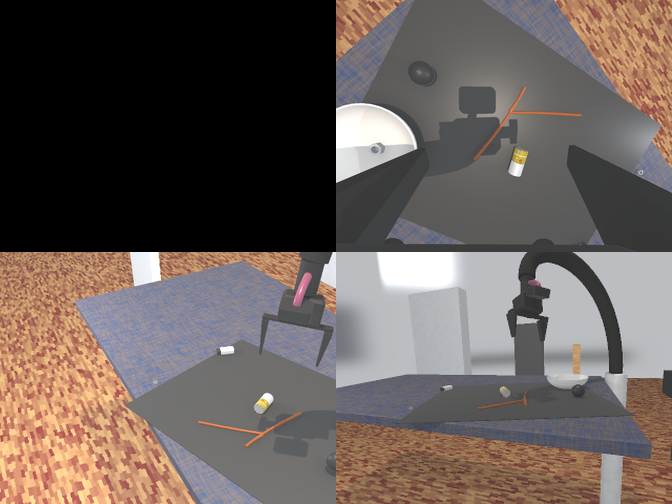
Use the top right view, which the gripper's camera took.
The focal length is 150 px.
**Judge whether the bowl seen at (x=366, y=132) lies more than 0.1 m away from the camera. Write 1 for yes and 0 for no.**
1

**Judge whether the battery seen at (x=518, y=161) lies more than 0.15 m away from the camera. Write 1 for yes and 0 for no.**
1

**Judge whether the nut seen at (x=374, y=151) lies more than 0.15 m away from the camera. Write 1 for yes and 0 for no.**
1

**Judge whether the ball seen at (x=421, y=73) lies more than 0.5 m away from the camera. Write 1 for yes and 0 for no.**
0

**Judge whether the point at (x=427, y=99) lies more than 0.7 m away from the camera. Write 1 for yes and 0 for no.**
0

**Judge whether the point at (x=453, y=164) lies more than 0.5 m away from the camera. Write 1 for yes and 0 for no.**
0

